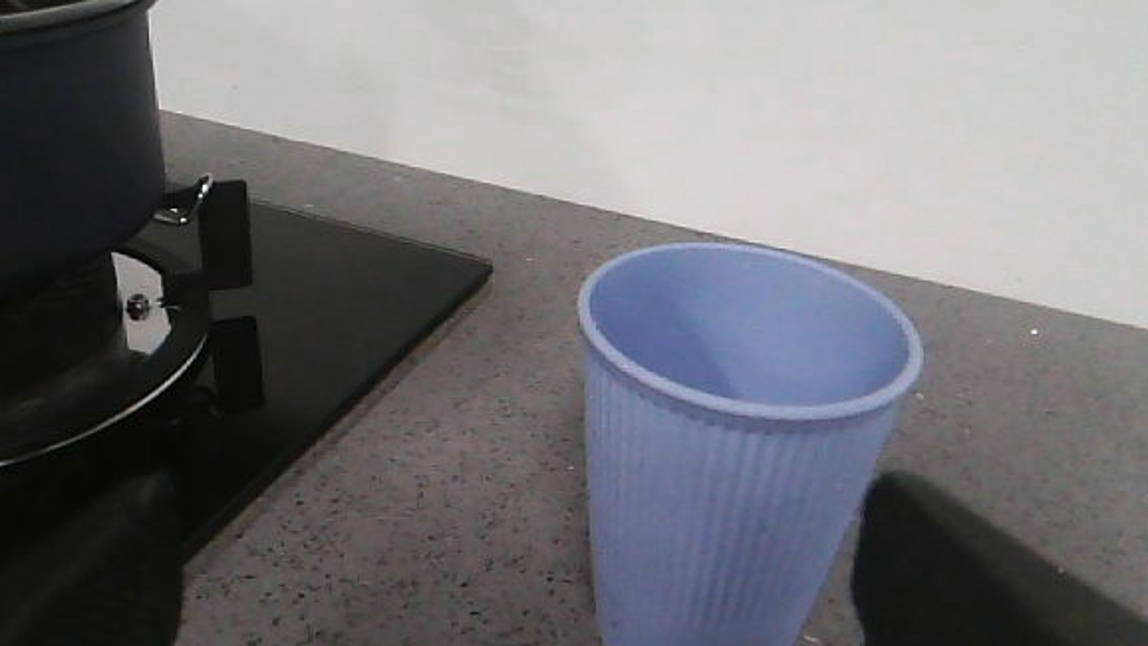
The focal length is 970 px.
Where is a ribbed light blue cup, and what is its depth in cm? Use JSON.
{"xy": [749, 378], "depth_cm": 28.7}
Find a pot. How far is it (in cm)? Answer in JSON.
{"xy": [24, 112], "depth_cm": 29.6}
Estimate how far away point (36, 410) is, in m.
0.34
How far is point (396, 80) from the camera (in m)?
0.58
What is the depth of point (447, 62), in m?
0.56
